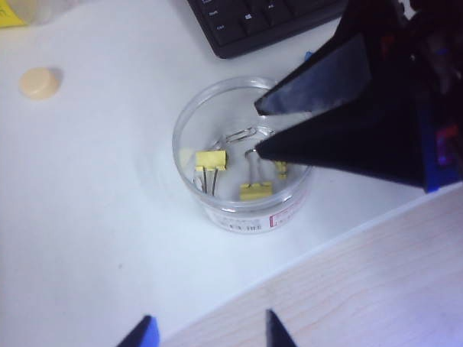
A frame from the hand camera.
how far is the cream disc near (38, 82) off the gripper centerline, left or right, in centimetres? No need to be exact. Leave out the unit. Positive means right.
-19
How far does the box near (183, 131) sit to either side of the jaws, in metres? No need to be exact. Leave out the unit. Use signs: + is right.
-0.04
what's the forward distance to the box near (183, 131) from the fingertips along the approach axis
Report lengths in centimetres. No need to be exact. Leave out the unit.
17
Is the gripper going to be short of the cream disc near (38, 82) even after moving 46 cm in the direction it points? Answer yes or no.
No
